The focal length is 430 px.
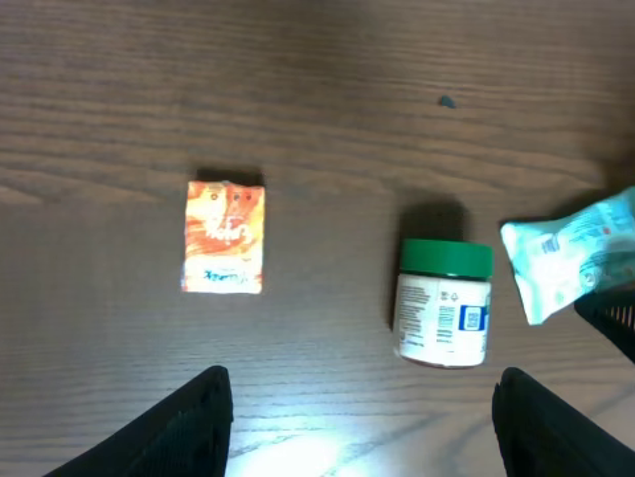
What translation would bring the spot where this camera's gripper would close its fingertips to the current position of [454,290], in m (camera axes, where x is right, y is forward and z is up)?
(0.081, 0.180, 0.000)

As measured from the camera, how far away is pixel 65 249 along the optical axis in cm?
31.4

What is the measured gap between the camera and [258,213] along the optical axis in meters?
0.300

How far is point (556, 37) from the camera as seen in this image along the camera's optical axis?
35.9cm

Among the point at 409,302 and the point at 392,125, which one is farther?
the point at 392,125

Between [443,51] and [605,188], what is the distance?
0.190 meters

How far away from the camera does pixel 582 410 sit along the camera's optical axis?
0.356m

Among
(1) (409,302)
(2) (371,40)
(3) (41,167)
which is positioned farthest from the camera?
(2) (371,40)

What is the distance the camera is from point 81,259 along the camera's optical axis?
0.315 m

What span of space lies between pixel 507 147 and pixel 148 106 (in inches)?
11.19

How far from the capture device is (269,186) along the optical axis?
0.330 metres

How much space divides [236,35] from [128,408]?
28.2 centimetres

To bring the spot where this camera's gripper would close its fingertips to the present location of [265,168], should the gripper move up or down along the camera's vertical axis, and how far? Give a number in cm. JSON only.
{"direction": "up", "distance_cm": 8.6}

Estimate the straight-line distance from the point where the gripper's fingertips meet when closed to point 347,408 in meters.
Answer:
0.258

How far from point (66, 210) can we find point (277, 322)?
0.166 meters

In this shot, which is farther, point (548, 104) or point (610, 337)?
point (548, 104)

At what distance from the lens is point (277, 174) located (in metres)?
0.330

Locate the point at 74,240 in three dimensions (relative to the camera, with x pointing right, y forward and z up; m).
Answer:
(-0.167, 0.315, -0.001)

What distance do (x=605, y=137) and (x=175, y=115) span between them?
36.5 centimetres

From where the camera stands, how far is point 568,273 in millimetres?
336

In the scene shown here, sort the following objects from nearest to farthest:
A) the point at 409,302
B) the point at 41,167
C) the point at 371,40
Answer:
the point at 409,302 < the point at 41,167 < the point at 371,40

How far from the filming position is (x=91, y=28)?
31.8 centimetres

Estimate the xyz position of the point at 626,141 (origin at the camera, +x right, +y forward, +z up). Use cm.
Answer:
(28.3, 36.5, 8.9)

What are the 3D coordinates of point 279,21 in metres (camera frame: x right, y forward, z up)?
(-0.028, 0.333, 0.166)

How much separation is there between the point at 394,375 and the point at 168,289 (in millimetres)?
184

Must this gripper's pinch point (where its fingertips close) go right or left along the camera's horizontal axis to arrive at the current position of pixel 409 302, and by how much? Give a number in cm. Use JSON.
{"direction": "right", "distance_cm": 5.5}

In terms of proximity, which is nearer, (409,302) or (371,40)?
(409,302)
